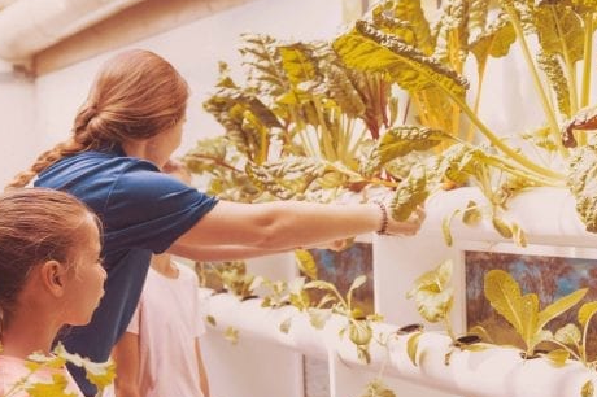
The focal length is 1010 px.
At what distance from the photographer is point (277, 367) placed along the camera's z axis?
10.9 ft

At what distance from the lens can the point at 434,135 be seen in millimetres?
1926

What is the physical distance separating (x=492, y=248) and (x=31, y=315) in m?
1.25

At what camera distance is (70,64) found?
513 cm

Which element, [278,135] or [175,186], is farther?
[278,135]

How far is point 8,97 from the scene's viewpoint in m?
5.82

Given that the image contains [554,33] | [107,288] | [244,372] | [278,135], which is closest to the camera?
[554,33]

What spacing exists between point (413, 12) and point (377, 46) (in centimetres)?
32

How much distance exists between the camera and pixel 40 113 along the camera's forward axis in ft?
18.7

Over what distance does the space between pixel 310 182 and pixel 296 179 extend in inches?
1.5

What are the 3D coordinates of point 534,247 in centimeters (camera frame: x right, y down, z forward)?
(56, 11, 236)

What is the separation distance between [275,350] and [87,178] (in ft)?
4.76

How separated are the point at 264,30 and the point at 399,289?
128 cm

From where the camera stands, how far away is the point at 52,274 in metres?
1.53

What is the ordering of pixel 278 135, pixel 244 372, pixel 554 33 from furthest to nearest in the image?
pixel 244 372 → pixel 278 135 → pixel 554 33

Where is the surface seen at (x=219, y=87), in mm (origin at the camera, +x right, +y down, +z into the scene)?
(-204, -289, 2650)

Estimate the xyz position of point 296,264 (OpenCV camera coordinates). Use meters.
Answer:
(-0.01, 0.20, 3.12)

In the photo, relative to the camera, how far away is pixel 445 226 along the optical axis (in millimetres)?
1939

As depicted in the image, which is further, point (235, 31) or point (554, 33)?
point (235, 31)

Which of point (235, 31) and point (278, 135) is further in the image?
point (235, 31)

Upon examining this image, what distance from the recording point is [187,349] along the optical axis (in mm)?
2662

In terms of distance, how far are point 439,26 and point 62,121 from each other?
3.56 metres

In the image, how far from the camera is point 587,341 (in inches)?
87.5
